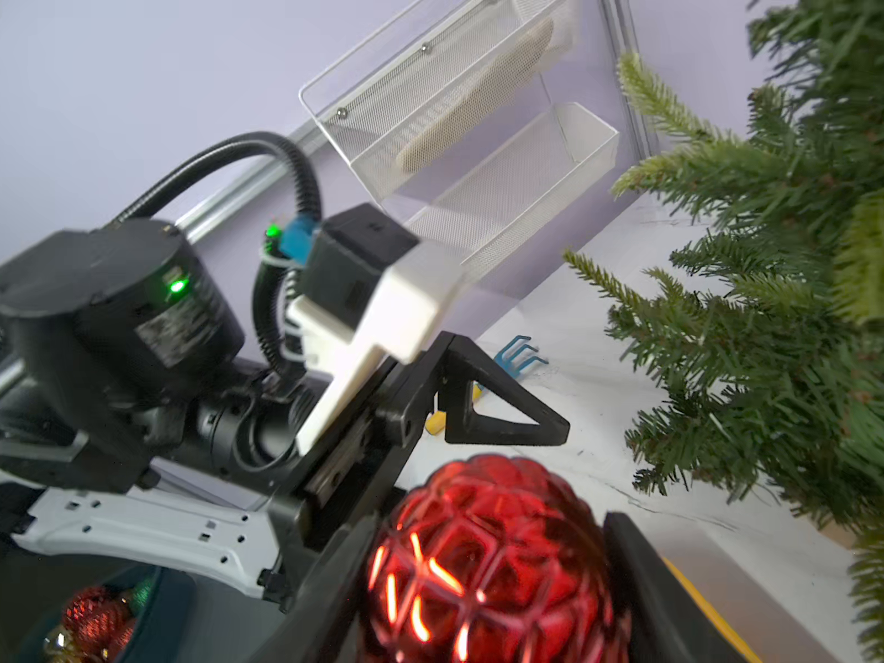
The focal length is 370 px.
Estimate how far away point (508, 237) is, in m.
0.536
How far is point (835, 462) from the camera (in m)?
0.140
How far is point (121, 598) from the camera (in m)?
0.573
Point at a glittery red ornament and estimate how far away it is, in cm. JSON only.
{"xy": [90, 597], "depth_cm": 58.0}
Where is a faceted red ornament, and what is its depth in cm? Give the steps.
Position in the image: (488, 564)
Endpoints: (368, 559), (605, 559)
Apparent span = 605 - 368 = 237 px
Physical span: about 4.9 cm
Depth = focal length * physical span / apparent span = 370 * 4.9 / 237 = 7.6 cm
